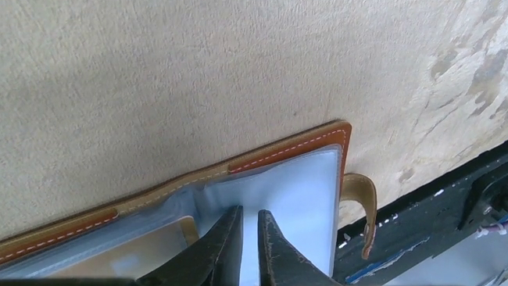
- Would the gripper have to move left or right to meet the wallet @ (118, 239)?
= left
